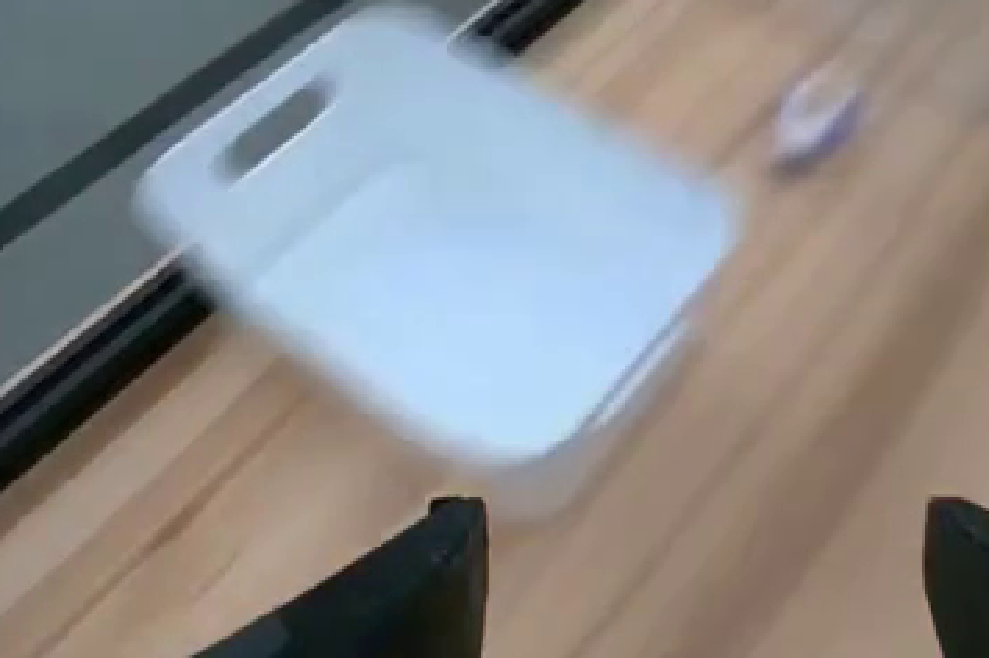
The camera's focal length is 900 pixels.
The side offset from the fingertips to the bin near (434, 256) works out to 102 mm to the left.
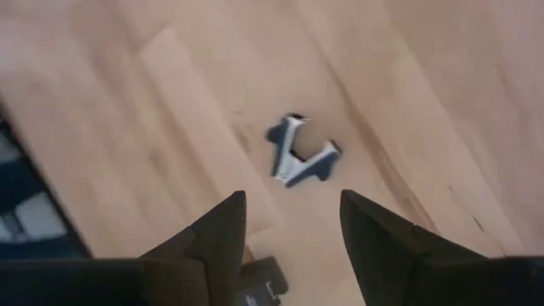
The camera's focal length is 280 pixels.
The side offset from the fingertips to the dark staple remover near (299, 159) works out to 11 mm to the right.
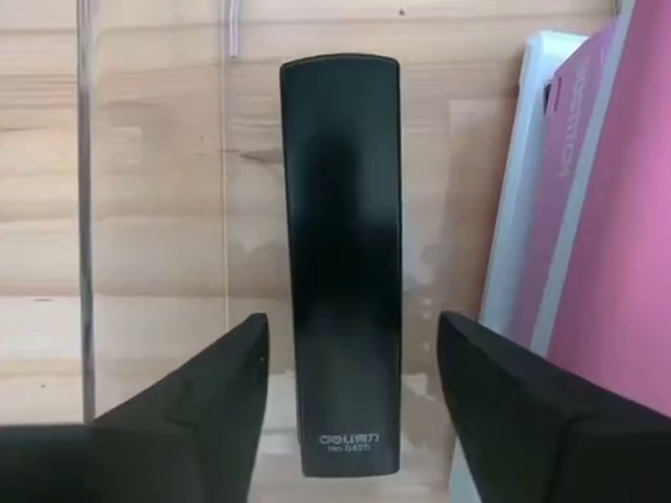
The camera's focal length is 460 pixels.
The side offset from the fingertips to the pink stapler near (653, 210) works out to 61 mm to the right.
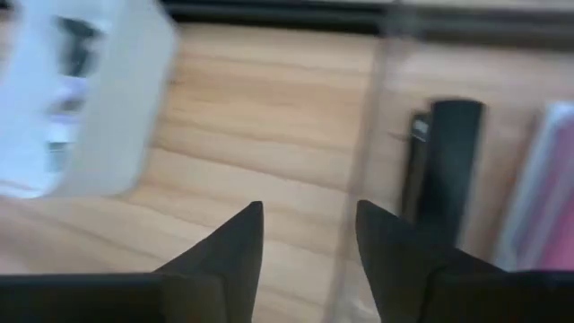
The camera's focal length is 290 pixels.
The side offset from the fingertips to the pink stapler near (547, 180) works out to 143 mm to the right.
